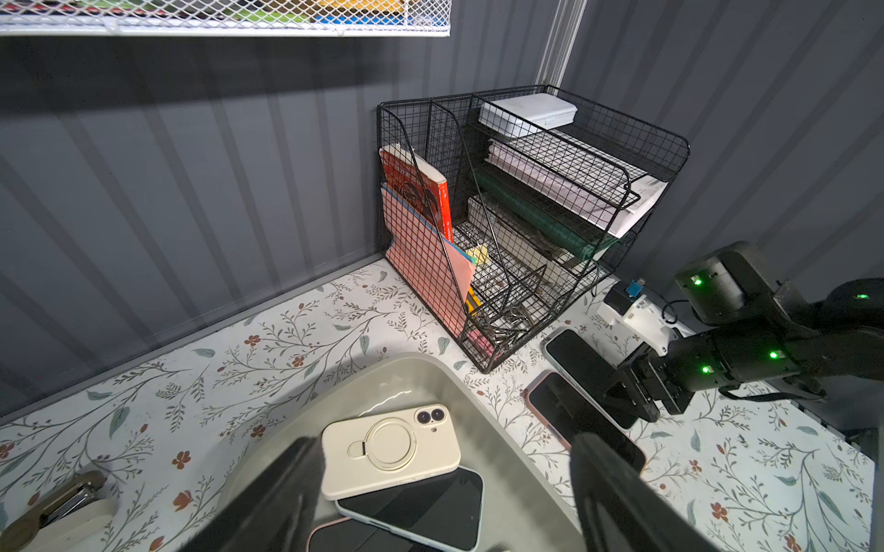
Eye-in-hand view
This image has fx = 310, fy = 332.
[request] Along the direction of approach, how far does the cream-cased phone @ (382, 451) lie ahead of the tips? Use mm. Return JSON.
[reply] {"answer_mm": 162}
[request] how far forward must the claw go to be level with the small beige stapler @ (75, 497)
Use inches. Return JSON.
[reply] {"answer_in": 4.3}
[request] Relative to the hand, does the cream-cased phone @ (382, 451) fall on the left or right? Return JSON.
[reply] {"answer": "left"}
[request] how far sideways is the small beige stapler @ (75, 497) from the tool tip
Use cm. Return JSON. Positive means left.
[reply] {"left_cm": 34.4}
